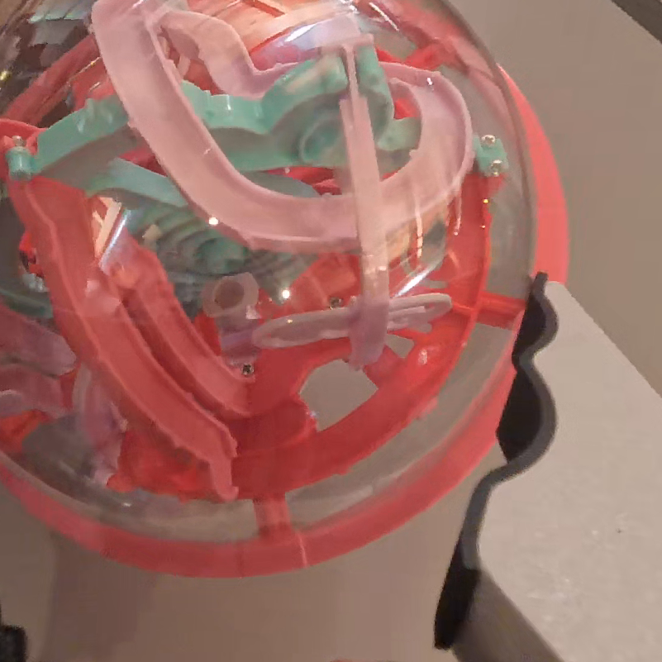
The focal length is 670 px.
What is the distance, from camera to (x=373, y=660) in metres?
0.242

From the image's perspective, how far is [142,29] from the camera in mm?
123

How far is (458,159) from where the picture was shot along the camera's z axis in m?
0.135

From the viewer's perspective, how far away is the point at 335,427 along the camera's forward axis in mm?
132

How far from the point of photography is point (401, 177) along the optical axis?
13.0 cm

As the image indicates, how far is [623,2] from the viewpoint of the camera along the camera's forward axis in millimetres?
527

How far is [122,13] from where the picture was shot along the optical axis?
0.125 m

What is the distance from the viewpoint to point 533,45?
45.8 centimetres

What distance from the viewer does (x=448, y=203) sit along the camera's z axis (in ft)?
0.441
